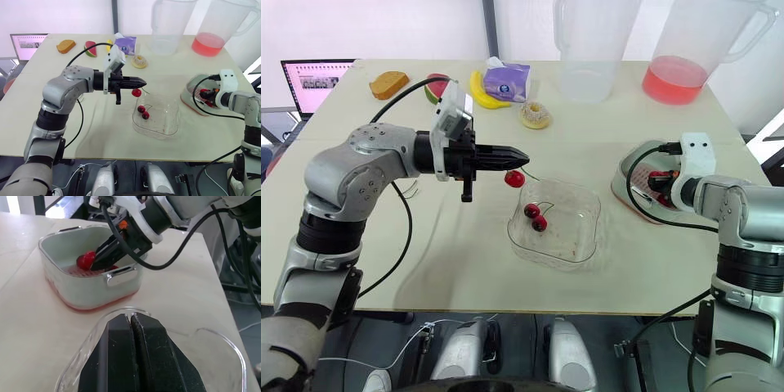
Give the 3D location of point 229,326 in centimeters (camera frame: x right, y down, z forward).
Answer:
(15.1, 5.1, 37.0)

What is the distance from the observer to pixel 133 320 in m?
0.08

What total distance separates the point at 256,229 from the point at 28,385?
1.062 ft

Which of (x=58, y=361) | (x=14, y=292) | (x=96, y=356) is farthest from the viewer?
(x=14, y=292)

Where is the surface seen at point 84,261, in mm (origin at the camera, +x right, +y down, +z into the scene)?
(-79, -55, 397)

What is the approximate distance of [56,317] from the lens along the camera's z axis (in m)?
0.34

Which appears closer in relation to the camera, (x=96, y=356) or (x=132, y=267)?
(x=96, y=356)

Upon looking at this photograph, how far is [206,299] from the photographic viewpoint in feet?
1.39

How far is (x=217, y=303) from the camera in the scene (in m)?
0.42

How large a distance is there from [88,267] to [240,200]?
240 millimetres

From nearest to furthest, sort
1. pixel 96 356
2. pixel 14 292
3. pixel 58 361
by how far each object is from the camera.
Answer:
1. pixel 96 356
2. pixel 58 361
3. pixel 14 292

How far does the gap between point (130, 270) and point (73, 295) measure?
8.5 cm

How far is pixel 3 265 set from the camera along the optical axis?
1.427ft

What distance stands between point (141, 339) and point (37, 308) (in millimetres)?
316

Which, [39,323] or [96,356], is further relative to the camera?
[39,323]

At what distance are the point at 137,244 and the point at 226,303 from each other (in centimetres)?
20.4

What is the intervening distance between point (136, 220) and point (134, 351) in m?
0.26

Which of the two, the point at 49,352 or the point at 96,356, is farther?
the point at 49,352

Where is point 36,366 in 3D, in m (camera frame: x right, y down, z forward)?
(-0.114, 0.088, 0.271)

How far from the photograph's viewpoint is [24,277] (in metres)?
0.41

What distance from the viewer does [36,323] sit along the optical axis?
327mm

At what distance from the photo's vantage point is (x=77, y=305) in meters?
0.33

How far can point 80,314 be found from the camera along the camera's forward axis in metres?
0.35
